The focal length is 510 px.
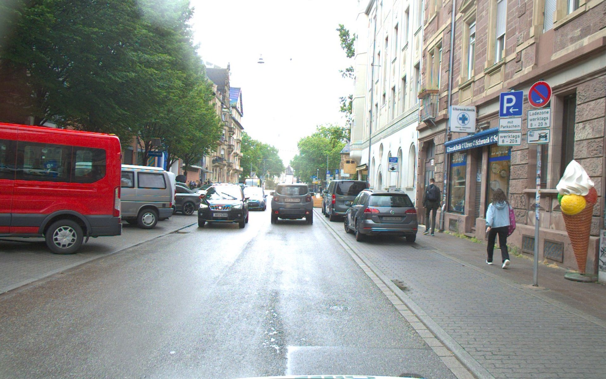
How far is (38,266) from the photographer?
9.07m

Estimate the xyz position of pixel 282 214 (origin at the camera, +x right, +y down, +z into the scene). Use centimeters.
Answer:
(-105, 109, 2068)

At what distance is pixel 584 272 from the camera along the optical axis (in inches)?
360

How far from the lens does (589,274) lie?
9.02 meters

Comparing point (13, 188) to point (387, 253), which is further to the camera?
point (387, 253)

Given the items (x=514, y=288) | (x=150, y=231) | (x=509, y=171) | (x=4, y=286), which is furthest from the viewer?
(x=150, y=231)

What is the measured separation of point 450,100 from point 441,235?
5.06 metres

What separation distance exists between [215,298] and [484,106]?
11734 mm

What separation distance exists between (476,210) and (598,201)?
7.33 m

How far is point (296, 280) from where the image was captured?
27.2ft

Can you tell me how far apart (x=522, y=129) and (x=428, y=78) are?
556 inches

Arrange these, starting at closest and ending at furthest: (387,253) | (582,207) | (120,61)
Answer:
(582,207) < (387,253) < (120,61)

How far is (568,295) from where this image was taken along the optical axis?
7.61 meters

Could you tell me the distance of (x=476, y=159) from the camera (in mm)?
16821

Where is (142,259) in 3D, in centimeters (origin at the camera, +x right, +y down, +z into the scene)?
(-335, 141, 1029)

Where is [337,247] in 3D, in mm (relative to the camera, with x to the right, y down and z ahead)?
(783, 1525, 13461)

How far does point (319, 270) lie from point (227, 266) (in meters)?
1.80

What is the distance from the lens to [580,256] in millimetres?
9126

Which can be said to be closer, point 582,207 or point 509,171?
point 582,207

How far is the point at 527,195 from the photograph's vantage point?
12.4 metres

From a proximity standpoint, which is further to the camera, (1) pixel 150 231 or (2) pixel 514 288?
(1) pixel 150 231

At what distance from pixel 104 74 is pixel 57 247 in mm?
11485

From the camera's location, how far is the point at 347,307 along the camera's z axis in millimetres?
6586
